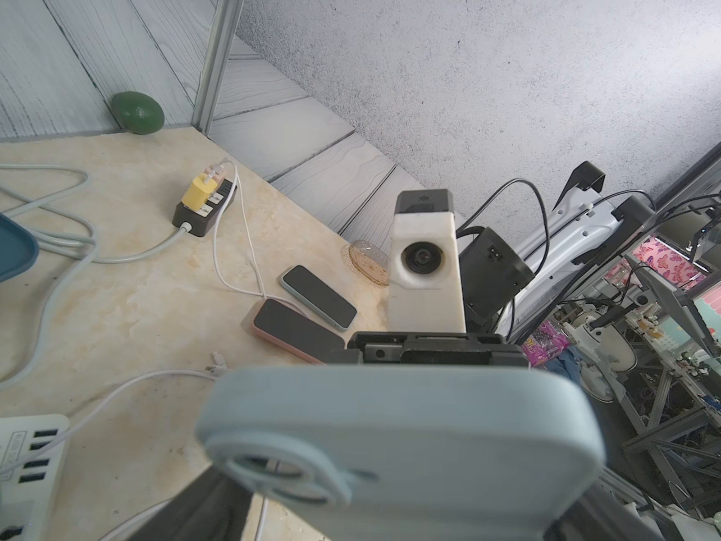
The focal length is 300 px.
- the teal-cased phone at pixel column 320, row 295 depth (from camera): 0.43 metres
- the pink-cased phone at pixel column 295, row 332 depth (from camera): 0.37 metres
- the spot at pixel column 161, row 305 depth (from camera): 0.34 metres
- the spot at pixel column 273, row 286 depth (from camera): 0.41 metres
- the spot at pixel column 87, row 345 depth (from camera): 0.30 metres
